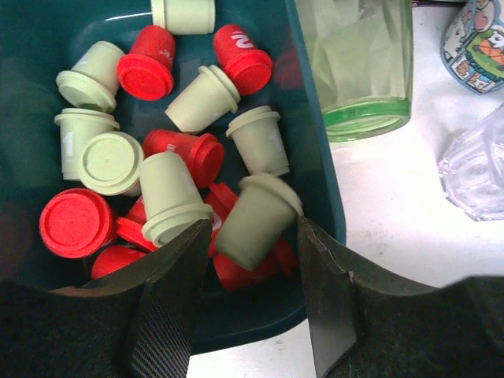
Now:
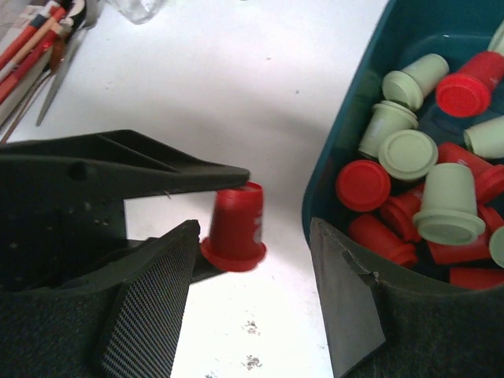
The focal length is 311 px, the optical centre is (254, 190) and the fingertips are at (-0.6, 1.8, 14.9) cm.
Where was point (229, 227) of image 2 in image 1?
out of view
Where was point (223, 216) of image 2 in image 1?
out of view
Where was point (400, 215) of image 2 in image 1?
[134, 235]
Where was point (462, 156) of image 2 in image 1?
[170, 140]
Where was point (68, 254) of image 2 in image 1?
out of view
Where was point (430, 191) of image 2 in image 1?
[148, 195]
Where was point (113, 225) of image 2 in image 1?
out of view
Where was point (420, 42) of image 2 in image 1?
[83, 31]
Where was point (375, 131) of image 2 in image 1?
[69, 149]
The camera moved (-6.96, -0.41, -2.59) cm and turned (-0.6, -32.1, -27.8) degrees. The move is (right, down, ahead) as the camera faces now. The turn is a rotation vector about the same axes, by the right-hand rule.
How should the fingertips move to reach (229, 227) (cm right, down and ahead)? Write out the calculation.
Same point in image 1: out of view, so can't triangulate
Depth ~ 16.3 cm
Right of the camera = (x - centre x) * depth / focal length = (229 - 254) * 16.3 / 311 = -1.3 cm
Down from the camera = (y - centre y) * depth / focal length = (227 - 190) * 16.3 / 311 = 1.9 cm
From the fingertips = (right, down, depth) - fingertips = (-1.3, 1.9, 16.3) - (-0.6, 1.8, 14.9) = (-0.7, 0.1, 1.4) cm
Would the fingertips close on that exact spot? maybe
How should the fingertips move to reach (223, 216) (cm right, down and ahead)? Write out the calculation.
Same point in image 1: out of view, so can't triangulate
Depth ~ 16.3 cm
Right of the camera = (x - centre x) * depth / focal length = (223 - 254) * 16.3 / 311 = -1.6 cm
Down from the camera = (y - centre y) * depth / focal length = (216 - 190) * 16.3 / 311 = 1.4 cm
From the fingertips = (right, down, depth) - fingertips = (-1.6, 1.4, 16.3) - (-0.6, 1.8, 14.9) = (-1.0, -0.4, 1.4) cm
Would the fingertips close on that exact spot? maybe
